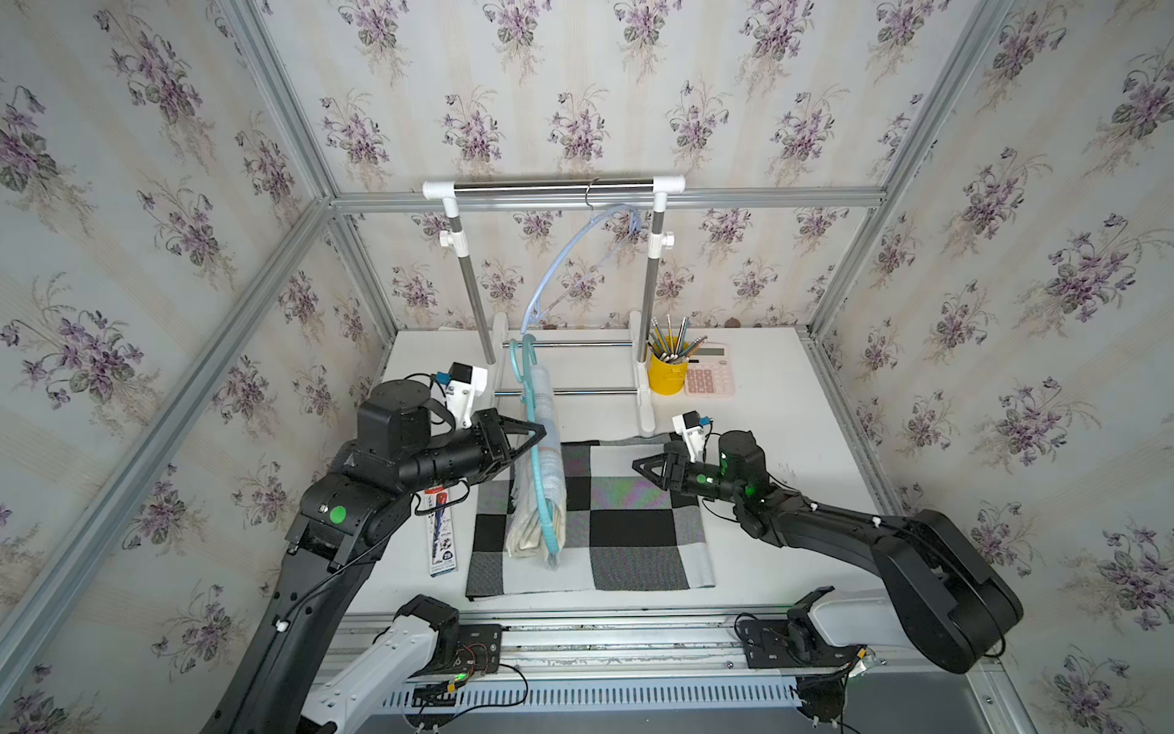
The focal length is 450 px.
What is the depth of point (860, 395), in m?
1.106
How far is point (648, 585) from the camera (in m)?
0.804
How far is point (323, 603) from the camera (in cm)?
38.3
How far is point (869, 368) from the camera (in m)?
1.075
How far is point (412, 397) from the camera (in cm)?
44.4
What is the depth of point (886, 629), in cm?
51.6
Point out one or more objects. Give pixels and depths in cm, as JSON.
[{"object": "yellow pencil cup", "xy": [664, 378], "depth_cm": 103.7}, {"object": "pencils in cup", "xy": [668, 347], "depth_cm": 106.5}]
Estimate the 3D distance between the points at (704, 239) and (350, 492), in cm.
93.8
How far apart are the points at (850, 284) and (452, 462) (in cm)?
108.2
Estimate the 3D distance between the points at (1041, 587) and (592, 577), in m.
0.697
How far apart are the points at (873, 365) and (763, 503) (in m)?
0.607
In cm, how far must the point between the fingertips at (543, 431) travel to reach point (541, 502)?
9.1
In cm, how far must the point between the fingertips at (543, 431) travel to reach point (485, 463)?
10.4
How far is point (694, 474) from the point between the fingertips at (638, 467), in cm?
11.5
